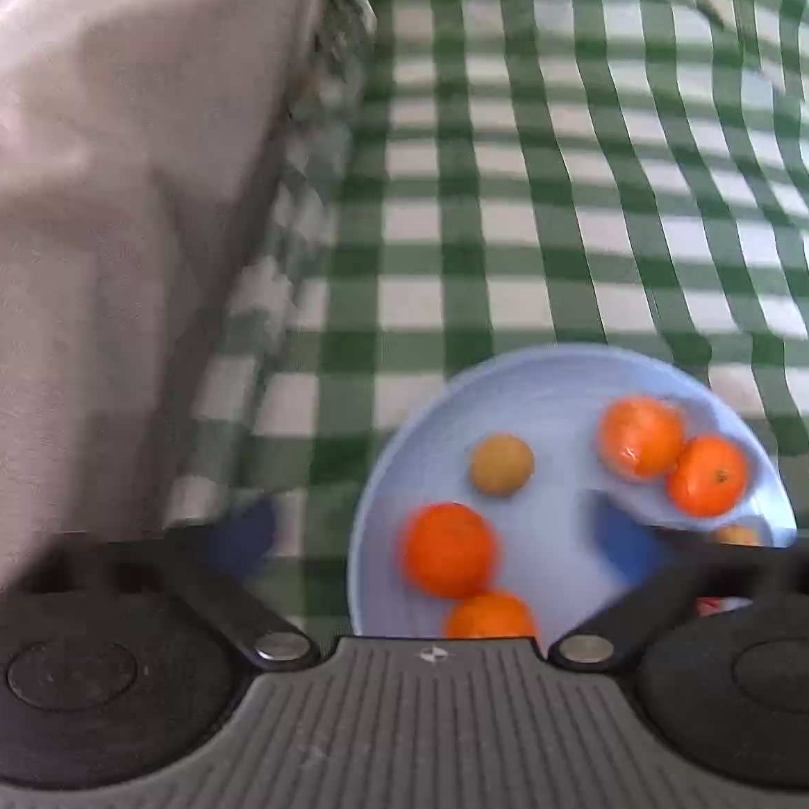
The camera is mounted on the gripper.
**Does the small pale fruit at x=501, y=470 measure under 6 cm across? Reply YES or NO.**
YES

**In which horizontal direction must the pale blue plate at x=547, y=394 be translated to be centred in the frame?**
Left

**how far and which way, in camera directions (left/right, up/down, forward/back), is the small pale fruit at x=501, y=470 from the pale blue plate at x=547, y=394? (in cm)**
2.3 cm left, 2.9 cm down, 2.3 cm back

